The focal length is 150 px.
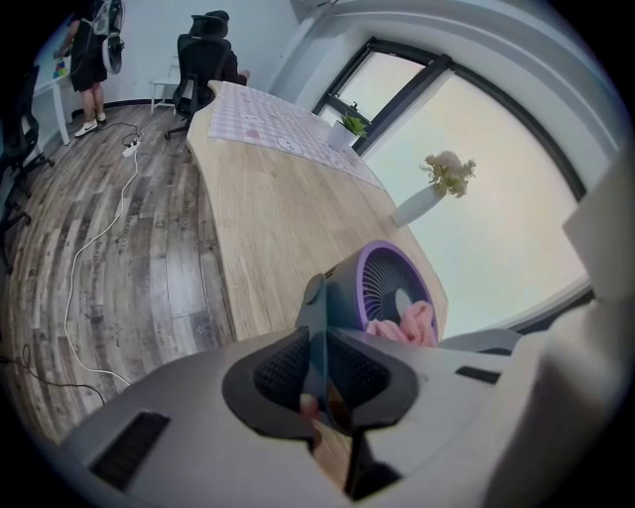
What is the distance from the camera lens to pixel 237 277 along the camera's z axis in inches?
5.84

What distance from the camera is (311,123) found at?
613 mm

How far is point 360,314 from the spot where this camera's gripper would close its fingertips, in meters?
0.027

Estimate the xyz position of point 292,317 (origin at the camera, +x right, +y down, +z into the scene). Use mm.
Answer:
(-28, 72, 159)

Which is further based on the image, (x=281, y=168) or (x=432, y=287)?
(x=432, y=287)

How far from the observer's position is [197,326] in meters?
0.580

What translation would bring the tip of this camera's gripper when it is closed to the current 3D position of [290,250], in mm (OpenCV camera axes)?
(-44, -58, 91)

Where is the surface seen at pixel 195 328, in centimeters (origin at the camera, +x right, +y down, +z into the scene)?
(-59.0, 36.7, 57.0)

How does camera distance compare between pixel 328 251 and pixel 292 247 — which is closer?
pixel 292 247

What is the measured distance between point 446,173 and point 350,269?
46.7cm

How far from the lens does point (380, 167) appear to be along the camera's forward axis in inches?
42.13

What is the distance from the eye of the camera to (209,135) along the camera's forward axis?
21.8cm

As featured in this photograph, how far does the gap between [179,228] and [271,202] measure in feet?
3.078

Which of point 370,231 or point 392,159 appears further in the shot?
point 392,159

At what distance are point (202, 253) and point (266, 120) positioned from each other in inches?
30.33

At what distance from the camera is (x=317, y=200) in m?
0.292

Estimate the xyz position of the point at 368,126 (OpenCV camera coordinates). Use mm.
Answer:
(420, -1038, 968)

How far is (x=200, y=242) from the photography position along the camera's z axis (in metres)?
0.783

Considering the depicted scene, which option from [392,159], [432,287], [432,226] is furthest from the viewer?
[392,159]

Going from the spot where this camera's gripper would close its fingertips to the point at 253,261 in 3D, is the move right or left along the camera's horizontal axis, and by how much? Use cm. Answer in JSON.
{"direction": "left", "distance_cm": 8.1}

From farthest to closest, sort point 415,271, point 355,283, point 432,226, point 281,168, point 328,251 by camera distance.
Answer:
point 432,226, point 281,168, point 328,251, point 415,271, point 355,283

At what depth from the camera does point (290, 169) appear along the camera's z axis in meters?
0.298

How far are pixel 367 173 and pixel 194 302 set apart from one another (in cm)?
106.7

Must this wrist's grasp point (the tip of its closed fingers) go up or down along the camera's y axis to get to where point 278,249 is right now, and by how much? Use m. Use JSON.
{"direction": "up", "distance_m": 0.059}

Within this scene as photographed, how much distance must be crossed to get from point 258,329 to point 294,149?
0.424 meters

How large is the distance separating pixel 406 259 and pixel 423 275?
37.2 centimetres

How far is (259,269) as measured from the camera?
0.166 m
